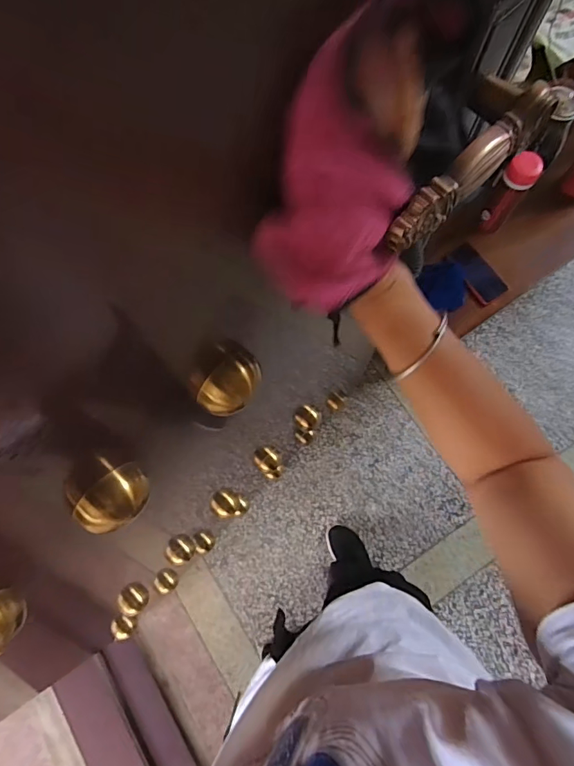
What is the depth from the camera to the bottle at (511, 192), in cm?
106.9
